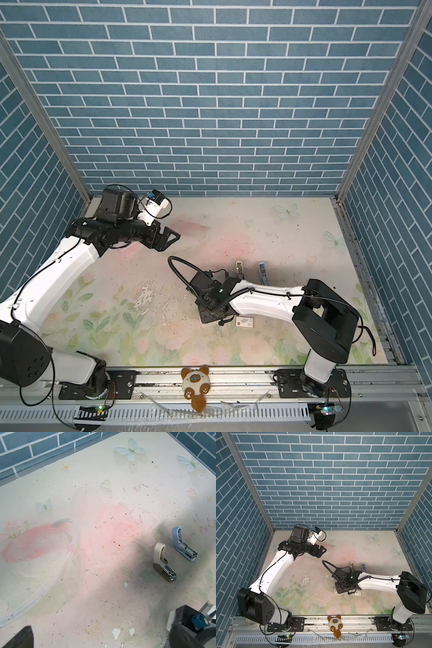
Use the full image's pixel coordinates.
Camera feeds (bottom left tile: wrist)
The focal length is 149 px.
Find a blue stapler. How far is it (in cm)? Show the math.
Location: (183, 545)
Opposite edges: (172, 528), (193, 561)
Size in pixels = √((193 − 172)² + (561 − 528)²) = 39 px
Real size ≈ 10.8 cm
Depth = focal length × real size ÷ size in pixels = 149 × 10.8 ÷ 39 = 41.3 cm
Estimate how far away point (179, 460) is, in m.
0.560
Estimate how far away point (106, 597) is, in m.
0.344
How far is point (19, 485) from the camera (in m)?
0.417
